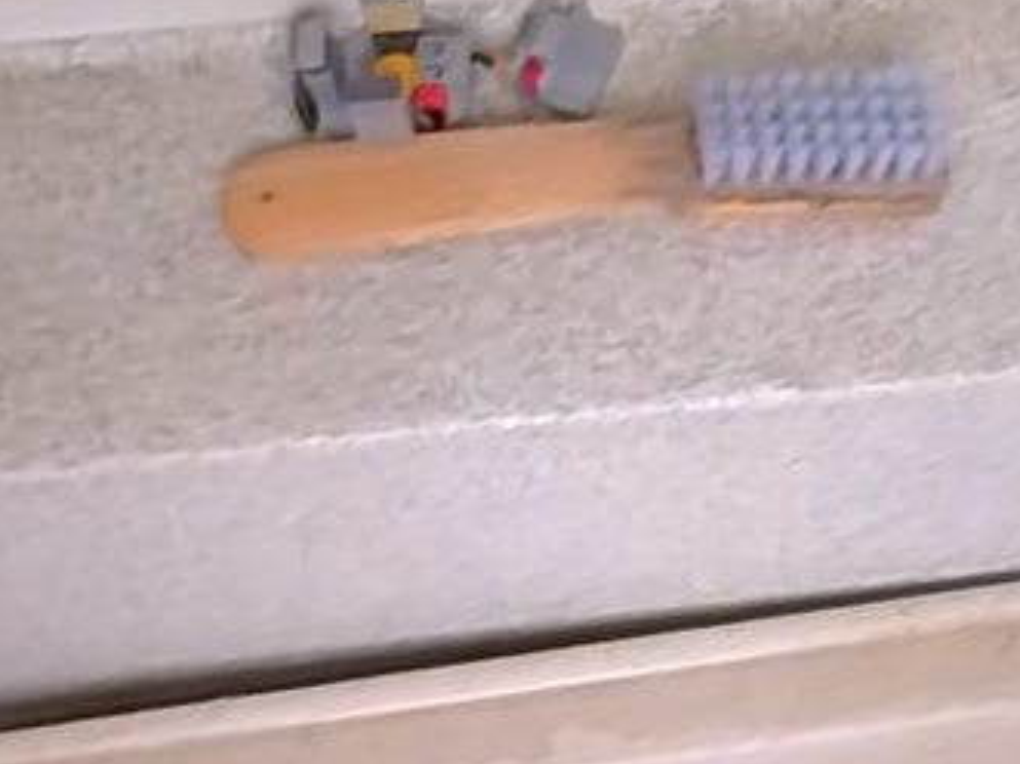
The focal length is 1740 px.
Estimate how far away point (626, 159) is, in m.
0.477
